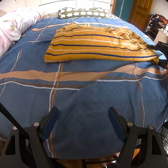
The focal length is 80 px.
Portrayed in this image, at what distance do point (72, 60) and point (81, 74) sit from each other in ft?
0.171

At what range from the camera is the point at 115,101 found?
5.74 inches

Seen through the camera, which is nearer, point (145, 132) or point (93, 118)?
point (145, 132)

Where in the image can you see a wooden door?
[141, 11]

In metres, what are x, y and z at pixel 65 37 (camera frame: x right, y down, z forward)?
(-0.056, -0.143, 0.215)

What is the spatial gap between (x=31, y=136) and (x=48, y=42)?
29.2 centimetres

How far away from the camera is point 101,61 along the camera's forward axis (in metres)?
0.203

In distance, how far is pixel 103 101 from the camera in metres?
0.144

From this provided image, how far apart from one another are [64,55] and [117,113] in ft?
0.592

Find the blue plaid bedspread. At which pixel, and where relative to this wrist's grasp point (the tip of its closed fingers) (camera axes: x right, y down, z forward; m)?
(71,98), offset (-0.023, -0.013, 0.018)

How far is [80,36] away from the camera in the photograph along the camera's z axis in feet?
0.699

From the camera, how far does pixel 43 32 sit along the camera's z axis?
1.065ft

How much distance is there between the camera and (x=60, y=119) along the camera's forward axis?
0.124 m

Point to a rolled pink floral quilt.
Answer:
[0,42]

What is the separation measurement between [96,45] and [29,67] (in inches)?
7.83

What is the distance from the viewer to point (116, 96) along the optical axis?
0.151 m

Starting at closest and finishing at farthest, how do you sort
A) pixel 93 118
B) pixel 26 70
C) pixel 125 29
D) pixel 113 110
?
pixel 113 110 < pixel 93 118 < pixel 26 70 < pixel 125 29

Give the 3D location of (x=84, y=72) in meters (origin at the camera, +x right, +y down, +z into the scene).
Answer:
(0.003, -0.026, 0.182)

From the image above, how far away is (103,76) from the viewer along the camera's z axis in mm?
169

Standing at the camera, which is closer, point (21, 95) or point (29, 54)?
point (21, 95)
